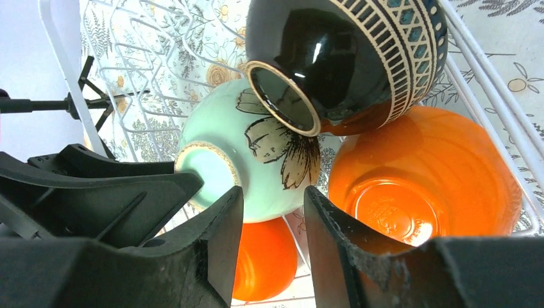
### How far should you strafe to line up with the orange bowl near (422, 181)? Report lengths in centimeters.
right: 7.8 centimeters

